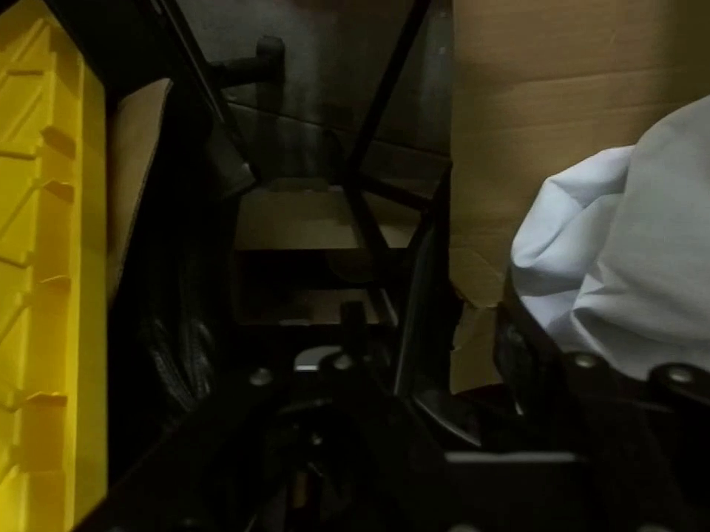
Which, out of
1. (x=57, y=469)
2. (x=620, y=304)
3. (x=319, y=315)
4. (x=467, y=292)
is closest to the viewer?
(x=57, y=469)

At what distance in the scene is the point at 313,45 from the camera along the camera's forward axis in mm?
1056

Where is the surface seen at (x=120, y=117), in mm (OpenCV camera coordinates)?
(-212, -135, 484)

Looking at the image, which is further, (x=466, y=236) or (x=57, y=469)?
(x=466, y=236)

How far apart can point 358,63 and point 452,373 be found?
0.760 metres

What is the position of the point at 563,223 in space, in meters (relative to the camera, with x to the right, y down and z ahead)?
(0.154, -0.031, 0.406)

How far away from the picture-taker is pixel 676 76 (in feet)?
1.238

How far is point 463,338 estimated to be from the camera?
48.4 cm

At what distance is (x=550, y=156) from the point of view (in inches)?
16.03

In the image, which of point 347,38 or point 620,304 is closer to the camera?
point 620,304

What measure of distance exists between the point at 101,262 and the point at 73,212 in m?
0.051

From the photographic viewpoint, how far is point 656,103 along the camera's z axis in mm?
388

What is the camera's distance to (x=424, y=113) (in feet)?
3.647

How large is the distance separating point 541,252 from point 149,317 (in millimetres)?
330

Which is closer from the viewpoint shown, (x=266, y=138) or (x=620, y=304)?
(x=620, y=304)

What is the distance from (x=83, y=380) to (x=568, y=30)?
0.394m

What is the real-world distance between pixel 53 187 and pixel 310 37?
754 millimetres

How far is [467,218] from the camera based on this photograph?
16.94 inches

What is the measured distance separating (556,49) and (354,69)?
0.759 meters

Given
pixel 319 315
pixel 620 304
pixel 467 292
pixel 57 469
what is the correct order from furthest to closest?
pixel 319 315 > pixel 467 292 > pixel 620 304 > pixel 57 469

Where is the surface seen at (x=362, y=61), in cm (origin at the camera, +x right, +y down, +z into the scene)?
(1.3, -40.2, 107.0)

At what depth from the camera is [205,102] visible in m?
0.536

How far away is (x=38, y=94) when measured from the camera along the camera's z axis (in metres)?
0.491
